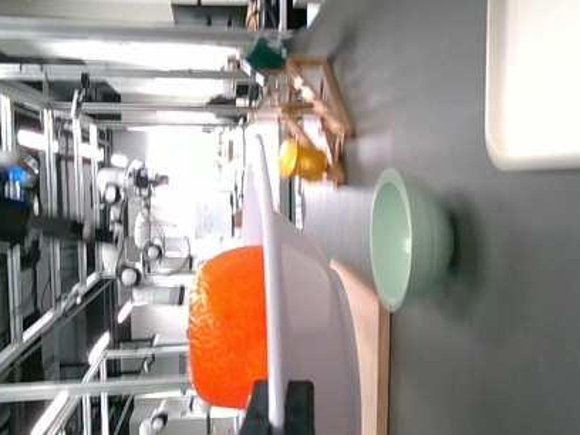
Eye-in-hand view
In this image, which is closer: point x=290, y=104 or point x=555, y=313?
The closer one is point x=555, y=313.

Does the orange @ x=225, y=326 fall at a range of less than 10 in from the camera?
Yes

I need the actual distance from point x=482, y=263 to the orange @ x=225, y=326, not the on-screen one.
13 in or so.

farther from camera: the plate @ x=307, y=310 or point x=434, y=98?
That would be point x=434, y=98.

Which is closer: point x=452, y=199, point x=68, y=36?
Closer: point x=452, y=199

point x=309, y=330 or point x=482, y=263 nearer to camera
The closer one is point x=309, y=330.

